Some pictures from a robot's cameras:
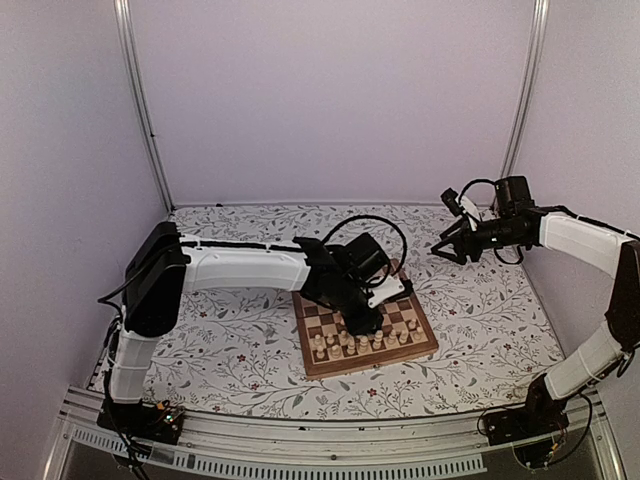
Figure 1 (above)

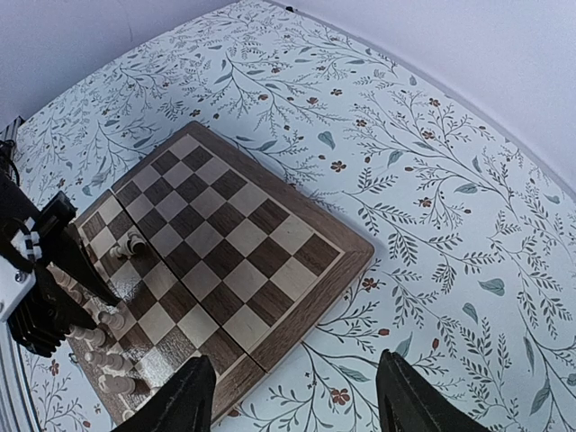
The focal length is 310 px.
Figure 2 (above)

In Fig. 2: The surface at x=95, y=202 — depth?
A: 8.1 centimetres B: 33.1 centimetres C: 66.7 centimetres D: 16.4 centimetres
B

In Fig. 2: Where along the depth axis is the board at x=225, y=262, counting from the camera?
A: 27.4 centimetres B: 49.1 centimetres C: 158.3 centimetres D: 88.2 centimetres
A

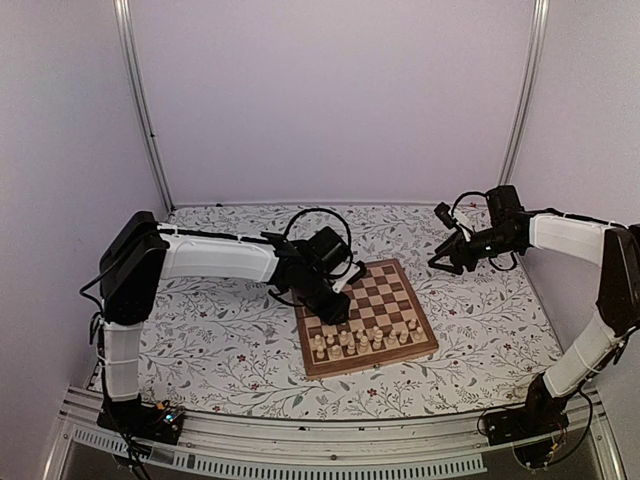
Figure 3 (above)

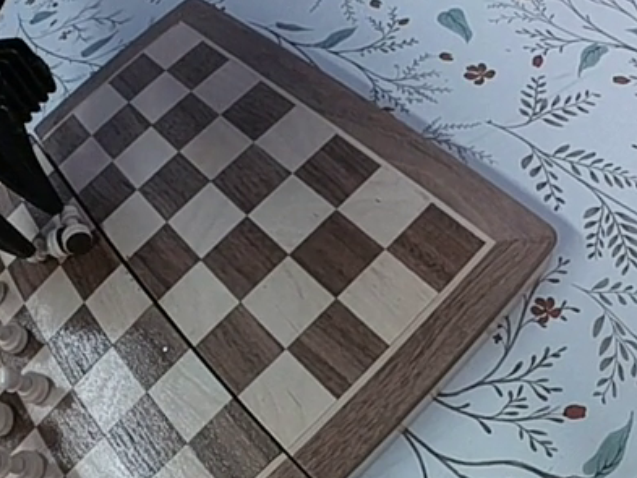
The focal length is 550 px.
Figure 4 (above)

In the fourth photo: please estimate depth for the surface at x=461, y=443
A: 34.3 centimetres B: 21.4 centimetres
B

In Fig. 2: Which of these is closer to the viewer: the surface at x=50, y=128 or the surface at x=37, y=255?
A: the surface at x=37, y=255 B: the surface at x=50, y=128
A

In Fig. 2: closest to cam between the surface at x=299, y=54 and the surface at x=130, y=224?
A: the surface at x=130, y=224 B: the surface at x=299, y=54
A

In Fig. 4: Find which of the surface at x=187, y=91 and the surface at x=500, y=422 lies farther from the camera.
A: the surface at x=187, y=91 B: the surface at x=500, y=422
A

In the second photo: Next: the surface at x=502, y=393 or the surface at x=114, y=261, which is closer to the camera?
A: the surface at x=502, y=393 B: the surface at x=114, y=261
A

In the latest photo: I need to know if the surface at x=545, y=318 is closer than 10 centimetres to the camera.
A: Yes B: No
B

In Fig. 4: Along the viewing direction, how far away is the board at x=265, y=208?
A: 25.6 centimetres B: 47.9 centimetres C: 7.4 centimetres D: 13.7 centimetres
A

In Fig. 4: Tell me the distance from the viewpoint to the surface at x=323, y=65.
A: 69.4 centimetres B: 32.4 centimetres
B

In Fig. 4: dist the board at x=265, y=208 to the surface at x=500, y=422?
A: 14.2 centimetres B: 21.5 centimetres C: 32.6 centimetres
A

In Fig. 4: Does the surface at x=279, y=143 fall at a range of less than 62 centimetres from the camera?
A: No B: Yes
B

